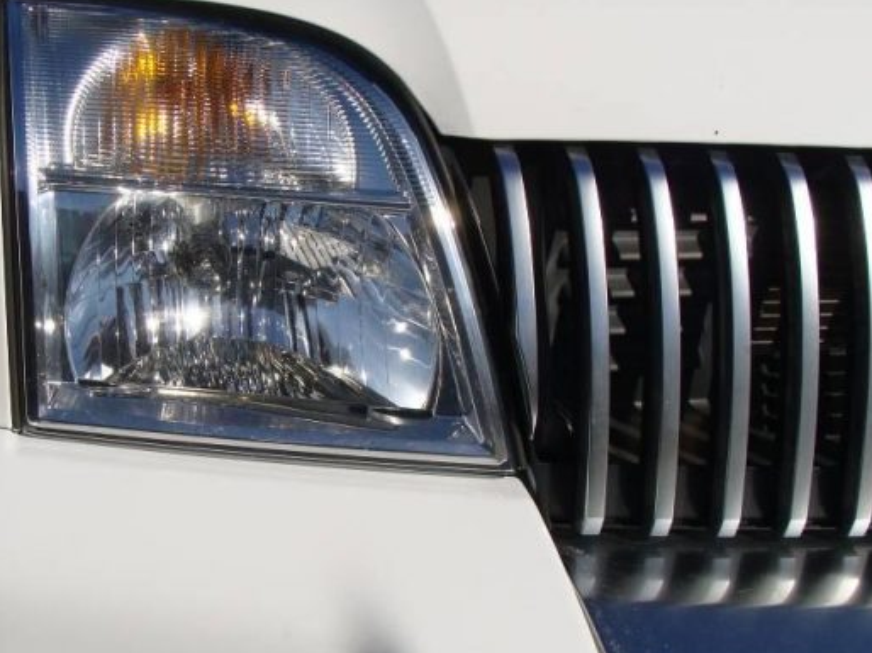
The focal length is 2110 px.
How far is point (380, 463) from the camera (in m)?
1.351
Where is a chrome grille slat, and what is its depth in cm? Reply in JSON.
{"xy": [591, 346], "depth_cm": 138.6}
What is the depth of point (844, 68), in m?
1.341
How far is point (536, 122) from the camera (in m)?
1.357
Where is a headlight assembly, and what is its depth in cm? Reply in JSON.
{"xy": [234, 243], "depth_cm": 138.2}
